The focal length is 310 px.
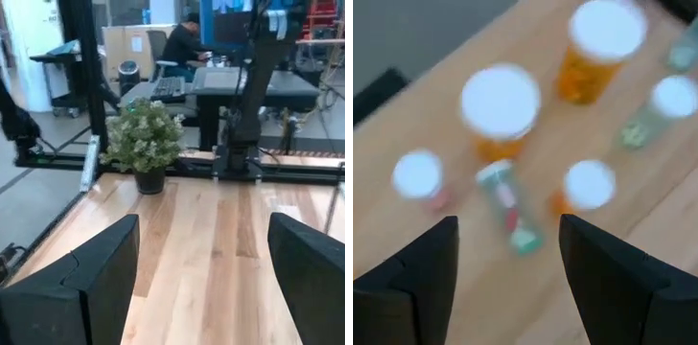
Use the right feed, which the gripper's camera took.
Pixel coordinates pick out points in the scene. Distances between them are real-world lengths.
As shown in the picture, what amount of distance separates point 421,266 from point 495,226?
0.156 meters

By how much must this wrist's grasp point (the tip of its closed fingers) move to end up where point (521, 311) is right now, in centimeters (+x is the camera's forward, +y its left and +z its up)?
(9.8, -0.3, -7.3)

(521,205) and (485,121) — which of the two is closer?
(485,121)

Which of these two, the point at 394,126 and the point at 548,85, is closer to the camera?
the point at 394,126

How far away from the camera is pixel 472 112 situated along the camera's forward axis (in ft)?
0.557

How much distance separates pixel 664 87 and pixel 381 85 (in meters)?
0.698

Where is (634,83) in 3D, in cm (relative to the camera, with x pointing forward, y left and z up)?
(26.6, -8.6, 7.3)

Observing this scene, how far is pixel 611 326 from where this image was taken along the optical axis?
0.076m

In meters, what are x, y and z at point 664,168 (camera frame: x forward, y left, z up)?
(0.249, -0.102, 0.003)

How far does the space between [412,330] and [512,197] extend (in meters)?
0.172

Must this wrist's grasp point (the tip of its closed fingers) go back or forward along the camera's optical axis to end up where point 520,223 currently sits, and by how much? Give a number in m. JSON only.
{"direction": "forward", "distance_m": 0.113}

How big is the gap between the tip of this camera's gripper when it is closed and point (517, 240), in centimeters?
11.3

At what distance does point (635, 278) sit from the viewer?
67mm

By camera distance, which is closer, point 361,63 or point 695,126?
point 695,126

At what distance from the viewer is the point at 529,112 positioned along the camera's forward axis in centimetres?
17.4

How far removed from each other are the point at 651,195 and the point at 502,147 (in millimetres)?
118

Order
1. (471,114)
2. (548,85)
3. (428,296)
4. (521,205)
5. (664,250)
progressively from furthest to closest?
1. (664,250)
2. (548,85)
3. (521,205)
4. (471,114)
5. (428,296)

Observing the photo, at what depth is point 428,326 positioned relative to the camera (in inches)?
2.62

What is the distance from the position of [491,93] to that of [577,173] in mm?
65

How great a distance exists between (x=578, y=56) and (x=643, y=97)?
88mm

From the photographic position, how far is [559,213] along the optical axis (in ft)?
0.747

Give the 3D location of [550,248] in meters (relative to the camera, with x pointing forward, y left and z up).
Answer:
(0.221, -0.017, -0.053)

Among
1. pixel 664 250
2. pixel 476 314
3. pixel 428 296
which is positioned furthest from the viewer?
pixel 664 250

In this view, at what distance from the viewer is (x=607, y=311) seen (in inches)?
3.05

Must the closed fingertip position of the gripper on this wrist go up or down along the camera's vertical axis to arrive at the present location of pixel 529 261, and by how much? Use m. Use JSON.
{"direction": "down", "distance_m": 0.041}

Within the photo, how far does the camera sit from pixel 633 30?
19.7 cm

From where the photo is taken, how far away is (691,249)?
387 millimetres
